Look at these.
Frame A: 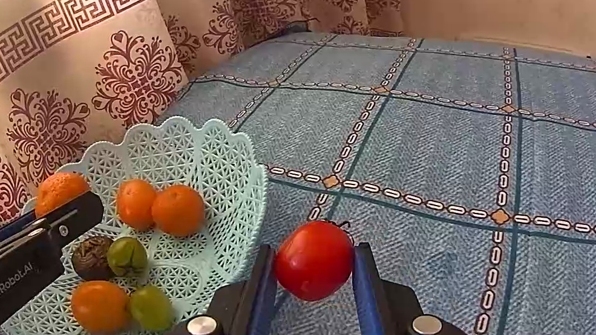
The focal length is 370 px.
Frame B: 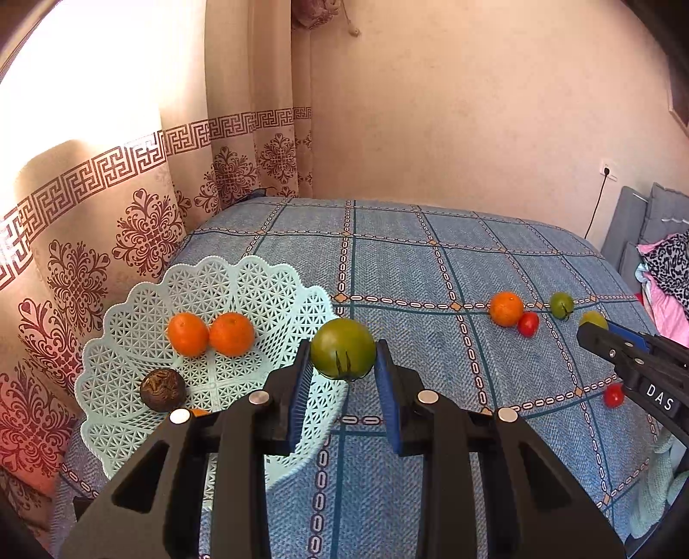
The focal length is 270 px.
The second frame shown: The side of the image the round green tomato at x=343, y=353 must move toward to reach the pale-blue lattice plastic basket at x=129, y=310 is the left.
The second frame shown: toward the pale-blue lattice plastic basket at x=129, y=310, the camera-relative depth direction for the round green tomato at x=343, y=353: farther
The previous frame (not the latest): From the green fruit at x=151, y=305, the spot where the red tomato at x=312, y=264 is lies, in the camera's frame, 9.5 cm right, 5.5 cm up and 8.6 cm back.
